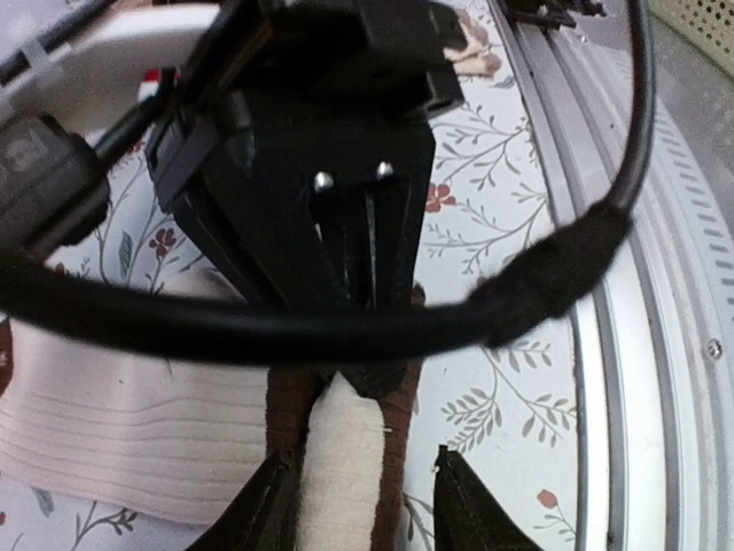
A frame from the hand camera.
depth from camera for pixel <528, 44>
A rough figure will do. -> ~26 centimetres
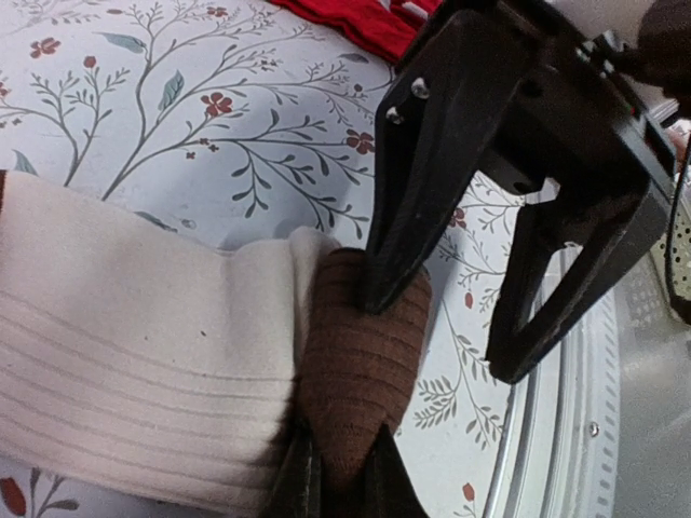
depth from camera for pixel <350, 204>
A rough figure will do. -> ~16 centimetres
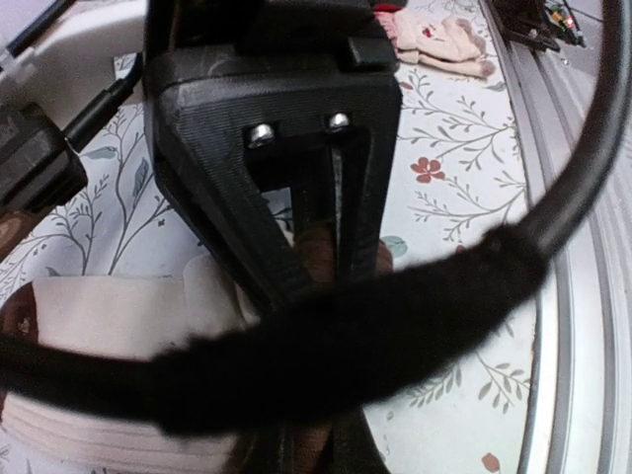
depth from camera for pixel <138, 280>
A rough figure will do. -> ~13 centimetres
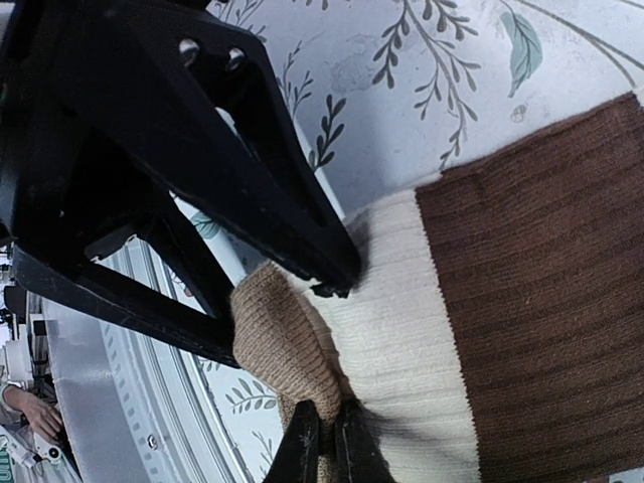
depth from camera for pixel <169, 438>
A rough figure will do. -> ~16 centimetres
